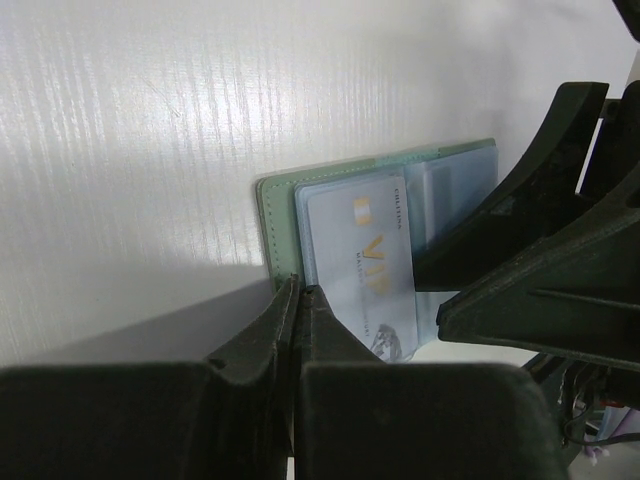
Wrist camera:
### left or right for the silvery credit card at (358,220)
right

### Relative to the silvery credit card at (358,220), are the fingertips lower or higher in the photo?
lower

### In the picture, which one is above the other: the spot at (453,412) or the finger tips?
the finger tips

